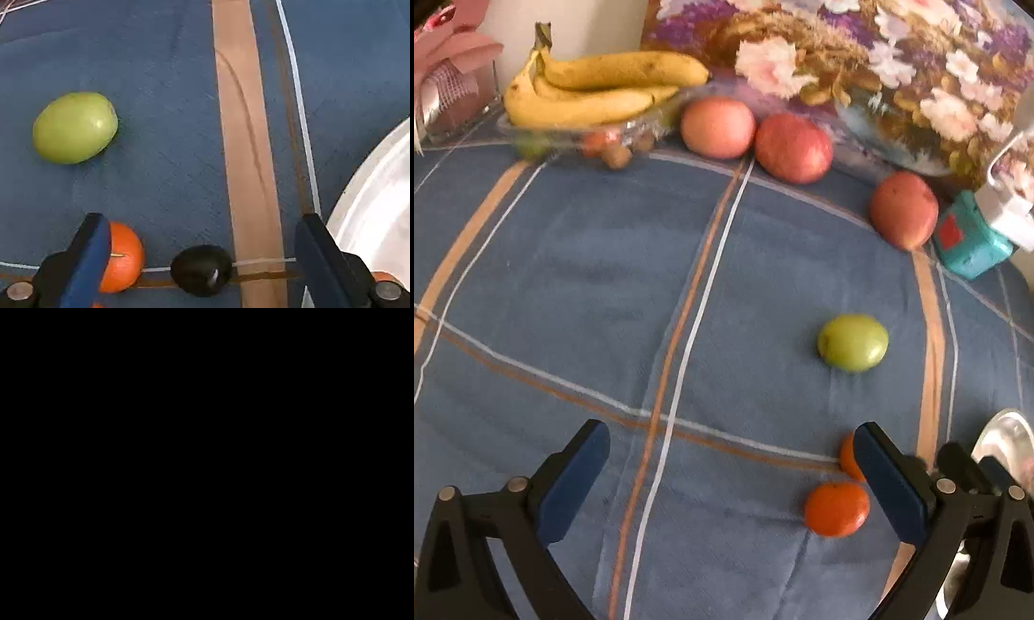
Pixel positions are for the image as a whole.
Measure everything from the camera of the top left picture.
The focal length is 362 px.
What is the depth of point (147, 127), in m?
0.211
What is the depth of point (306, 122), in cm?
19.4
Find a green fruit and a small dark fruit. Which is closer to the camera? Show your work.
Green fruit: at (75, 128), depth ~ 18.7 cm
Small dark fruit: at (201, 270), depth ~ 15.3 cm
Depths: 15.3 < 18.7
Closer to the camera: small dark fruit
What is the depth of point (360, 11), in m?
0.224
